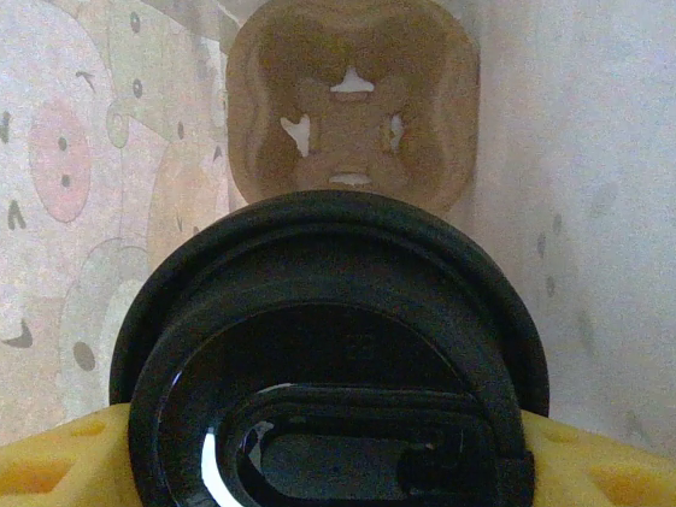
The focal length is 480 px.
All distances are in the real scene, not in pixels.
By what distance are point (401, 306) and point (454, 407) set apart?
19mm

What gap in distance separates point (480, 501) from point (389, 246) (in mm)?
45

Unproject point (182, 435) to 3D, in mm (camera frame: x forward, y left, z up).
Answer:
(77, 26, -31)

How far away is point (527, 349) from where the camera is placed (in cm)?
9.0

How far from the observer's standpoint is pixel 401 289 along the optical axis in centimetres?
7.2

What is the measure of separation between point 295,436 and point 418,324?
0.028 metres

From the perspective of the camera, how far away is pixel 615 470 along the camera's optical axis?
0.232 feet

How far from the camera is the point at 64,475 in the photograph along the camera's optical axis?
0.066 m

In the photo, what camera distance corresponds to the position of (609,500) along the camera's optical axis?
0.205ft

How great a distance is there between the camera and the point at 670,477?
0.069 metres

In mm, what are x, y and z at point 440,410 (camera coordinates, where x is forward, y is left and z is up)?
(74, -16, -25)

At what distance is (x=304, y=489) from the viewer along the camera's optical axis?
0.263 feet

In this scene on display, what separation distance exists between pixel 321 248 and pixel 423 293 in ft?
0.060

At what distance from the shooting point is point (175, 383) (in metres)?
0.075

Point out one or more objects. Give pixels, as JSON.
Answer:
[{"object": "cup carrier", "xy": [352, 96]}]
